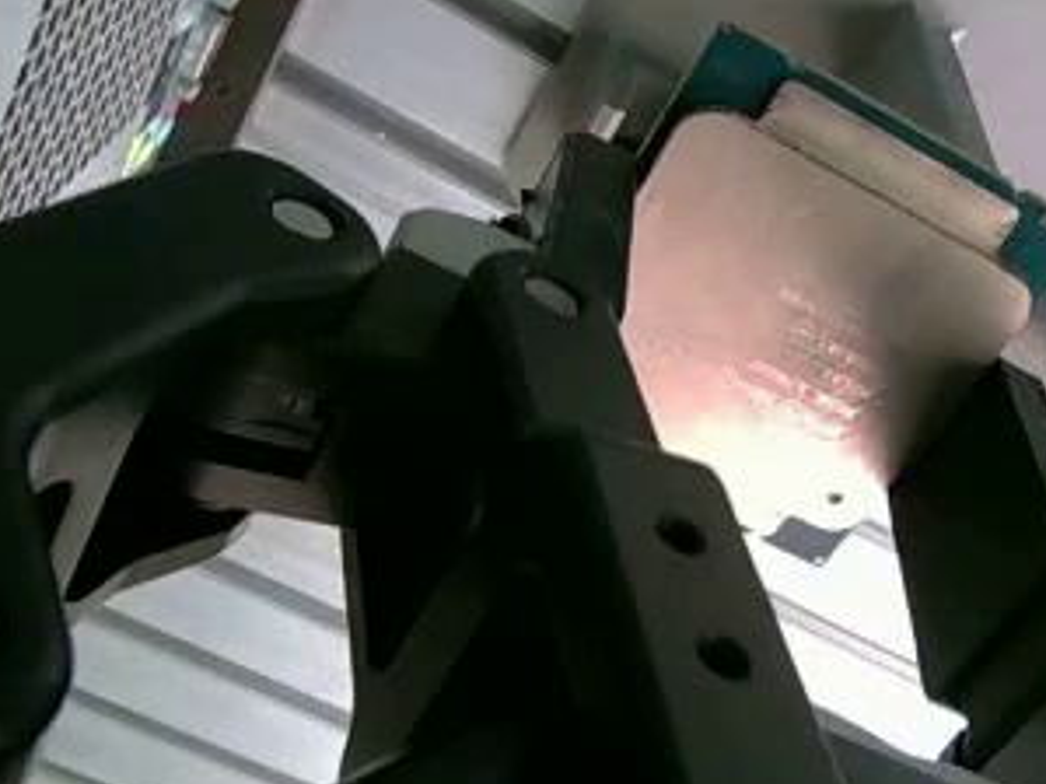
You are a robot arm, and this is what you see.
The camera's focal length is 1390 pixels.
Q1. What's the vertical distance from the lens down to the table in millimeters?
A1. About 323mm

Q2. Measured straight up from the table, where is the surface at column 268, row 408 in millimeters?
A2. About 238mm

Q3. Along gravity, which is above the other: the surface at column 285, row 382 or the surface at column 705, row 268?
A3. The surface at column 285, row 382

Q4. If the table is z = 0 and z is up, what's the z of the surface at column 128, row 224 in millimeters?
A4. About 238mm

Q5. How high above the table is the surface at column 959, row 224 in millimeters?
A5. About 194mm

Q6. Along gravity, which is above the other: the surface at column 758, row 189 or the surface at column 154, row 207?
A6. The surface at column 154, row 207

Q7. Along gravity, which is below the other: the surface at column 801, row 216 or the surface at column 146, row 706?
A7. The surface at column 146, row 706

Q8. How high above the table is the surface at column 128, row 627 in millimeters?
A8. About 0mm

